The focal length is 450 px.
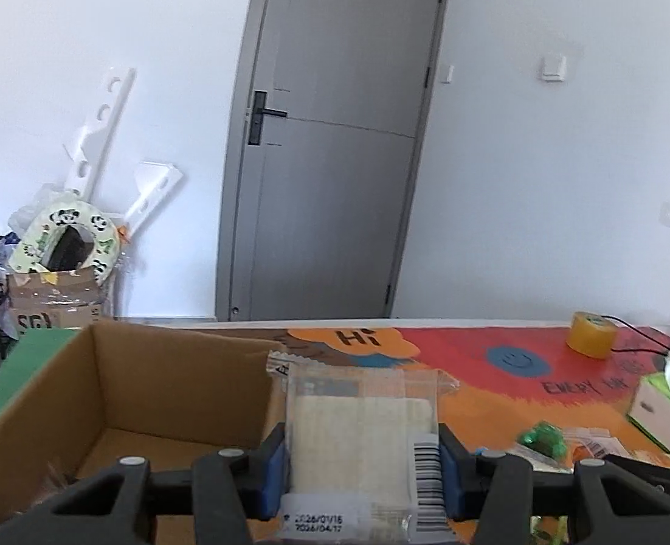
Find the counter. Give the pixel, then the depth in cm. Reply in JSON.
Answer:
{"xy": [489, 406], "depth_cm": 45.5}

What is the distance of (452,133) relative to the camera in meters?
1.809

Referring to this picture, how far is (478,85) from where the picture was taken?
1628 mm

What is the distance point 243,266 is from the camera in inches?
79.09

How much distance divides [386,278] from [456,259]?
0.560 m

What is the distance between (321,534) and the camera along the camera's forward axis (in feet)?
0.349

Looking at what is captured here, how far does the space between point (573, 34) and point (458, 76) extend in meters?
0.682

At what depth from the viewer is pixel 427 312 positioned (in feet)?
6.364

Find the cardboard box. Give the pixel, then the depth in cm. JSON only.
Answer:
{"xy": [124, 399], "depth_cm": 32.0}

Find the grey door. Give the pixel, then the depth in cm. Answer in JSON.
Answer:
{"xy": [338, 132], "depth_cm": 194.3}

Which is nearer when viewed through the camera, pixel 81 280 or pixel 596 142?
pixel 596 142

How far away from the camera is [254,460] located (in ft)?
0.350

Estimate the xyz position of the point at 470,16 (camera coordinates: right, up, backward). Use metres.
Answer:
(0.552, 1.119, -1.661)

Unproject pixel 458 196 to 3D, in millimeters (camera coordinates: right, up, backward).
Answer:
(486, 312, -1750)

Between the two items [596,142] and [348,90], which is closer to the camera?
[596,142]

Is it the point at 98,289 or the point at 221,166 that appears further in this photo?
the point at 221,166

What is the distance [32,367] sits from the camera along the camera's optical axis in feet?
1.308

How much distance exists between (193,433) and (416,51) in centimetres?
202.0

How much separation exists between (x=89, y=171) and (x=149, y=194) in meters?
0.276

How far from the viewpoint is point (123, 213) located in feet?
5.630
